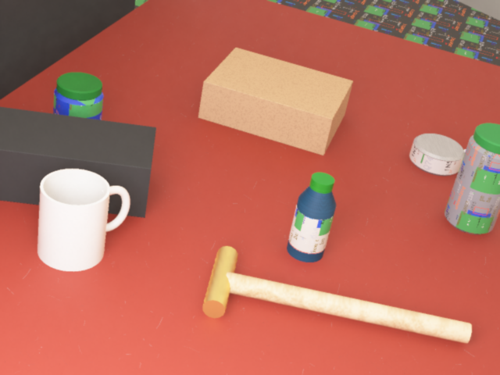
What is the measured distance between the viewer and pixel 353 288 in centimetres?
111.6

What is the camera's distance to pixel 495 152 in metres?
1.198

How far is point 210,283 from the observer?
1042mm

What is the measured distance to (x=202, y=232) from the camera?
3.819 feet

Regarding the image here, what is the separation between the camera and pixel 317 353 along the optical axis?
39.42 inches

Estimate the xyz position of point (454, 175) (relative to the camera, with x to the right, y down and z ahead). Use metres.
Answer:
(0.332, -0.020, 1.415)

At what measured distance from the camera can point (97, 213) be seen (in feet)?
3.354

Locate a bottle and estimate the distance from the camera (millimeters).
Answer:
[312,219], 1110 millimeters

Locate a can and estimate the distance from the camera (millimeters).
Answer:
[437, 154], 1391 millimeters

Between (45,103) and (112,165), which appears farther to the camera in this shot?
(45,103)

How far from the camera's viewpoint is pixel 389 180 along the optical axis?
4.483 ft

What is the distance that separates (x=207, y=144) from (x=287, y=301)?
1.288 feet

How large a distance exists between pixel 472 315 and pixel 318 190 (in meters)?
0.254

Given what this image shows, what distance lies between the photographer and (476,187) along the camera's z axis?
1.229 metres

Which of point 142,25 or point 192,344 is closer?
point 192,344

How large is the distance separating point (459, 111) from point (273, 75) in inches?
15.53

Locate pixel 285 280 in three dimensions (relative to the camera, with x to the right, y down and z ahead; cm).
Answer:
(4.5, 11.9, 110.6)

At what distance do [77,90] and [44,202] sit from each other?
27.5 centimetres

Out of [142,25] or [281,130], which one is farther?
[142,25]
